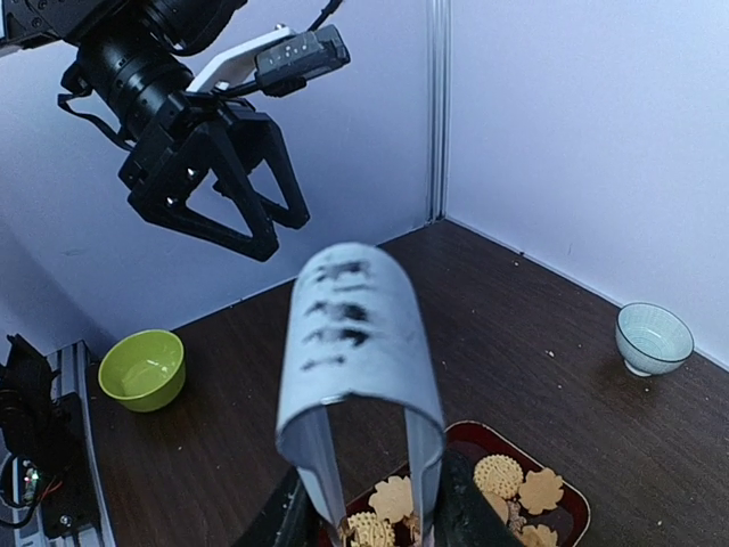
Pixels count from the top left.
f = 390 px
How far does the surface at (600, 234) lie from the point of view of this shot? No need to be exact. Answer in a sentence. The distance between the lens and the surface at (600, 234) is 54 cm.
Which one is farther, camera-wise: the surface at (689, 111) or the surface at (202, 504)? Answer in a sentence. Between the surface at (689, 111) and the surface at (202, 504), the more distant from the lens is the surface at (689, 111).
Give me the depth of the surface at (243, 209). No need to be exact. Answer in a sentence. The surface at (243, 209) has a depth from the camera of 19 cm.
